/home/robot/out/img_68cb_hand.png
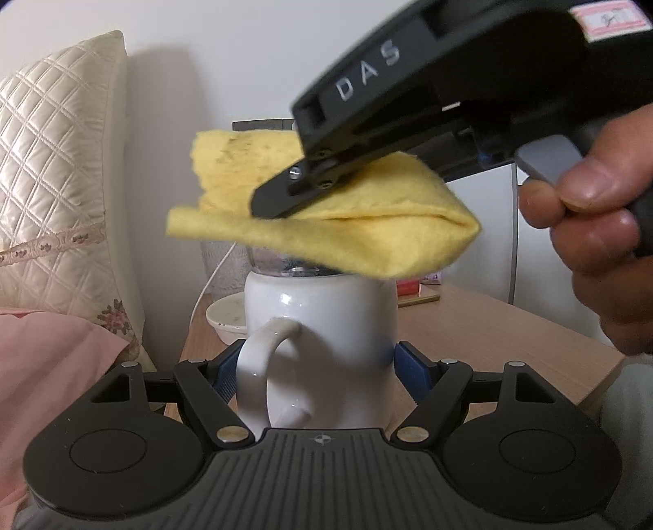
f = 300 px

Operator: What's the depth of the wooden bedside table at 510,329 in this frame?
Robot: Approx. 28.1 cm.
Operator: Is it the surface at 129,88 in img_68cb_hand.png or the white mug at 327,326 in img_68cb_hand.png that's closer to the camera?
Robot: The white mug at 327,326 in img_68cb_hand.png.
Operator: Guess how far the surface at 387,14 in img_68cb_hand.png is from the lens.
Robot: Approx. 48.3 cm.
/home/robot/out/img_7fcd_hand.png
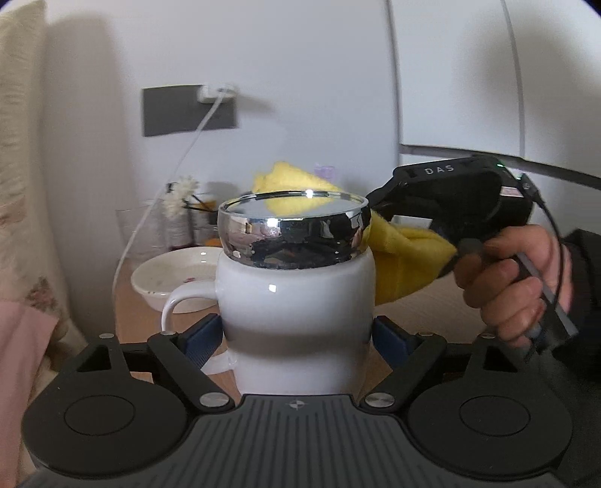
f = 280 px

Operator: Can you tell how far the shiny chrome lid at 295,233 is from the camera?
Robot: Approx. 9.2 cm.
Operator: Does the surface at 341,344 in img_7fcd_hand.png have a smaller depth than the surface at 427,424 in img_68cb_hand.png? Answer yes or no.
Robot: No.
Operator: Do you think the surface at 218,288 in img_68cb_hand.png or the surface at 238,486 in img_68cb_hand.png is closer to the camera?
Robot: The surface at 238,486 in img_68cb_hand.png.
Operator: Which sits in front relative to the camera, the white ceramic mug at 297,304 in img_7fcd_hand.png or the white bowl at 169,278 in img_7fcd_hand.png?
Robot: The white ceramic mug.
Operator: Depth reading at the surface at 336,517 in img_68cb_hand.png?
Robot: Approx. 3.8 cm.
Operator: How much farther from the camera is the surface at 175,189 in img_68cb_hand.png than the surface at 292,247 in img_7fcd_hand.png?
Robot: 35.2 cm.
